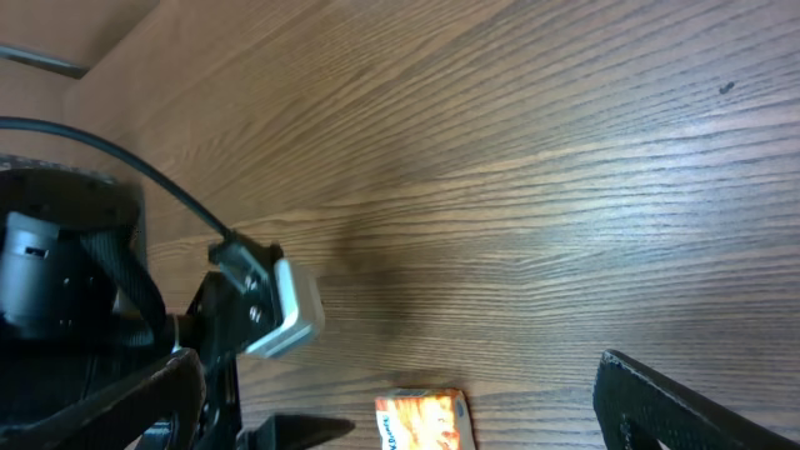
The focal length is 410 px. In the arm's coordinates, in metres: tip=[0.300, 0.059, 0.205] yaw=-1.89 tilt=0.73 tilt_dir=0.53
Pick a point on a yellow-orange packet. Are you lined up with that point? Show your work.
Yellow-orange packet: at (423, 414)
Going straight down, the gripper lands at: (574, 283)
Error right in the picture ≈ -0.101 m
Error up in the picture ≈ -0.104 m
Picture right, in the arm's axes = (cos(yaw), sin(yaw)) = (cos(-1.89), sin(-1.89)) = (-0.314, -0.949)
Picture up, in the arm's axes = (-sin(yaw), cos(yaw)) = (0.949, -0.314)
Move = error right · picture right + error up · picture up = -0.101 · (-0.314, -0.949) + (-0.104) · (0.949, -0.314) = (-0.067, 0.129) m
Target = tip + move = (0.300, 0.059) + (-0.067, 0.129) = (0.233, 0.188) m
Distance to move = √((-0.067)² + 0.129²) = 0.145 m
Lined up (within 0.02 m)? 0.145 ≥ 0.02, so no
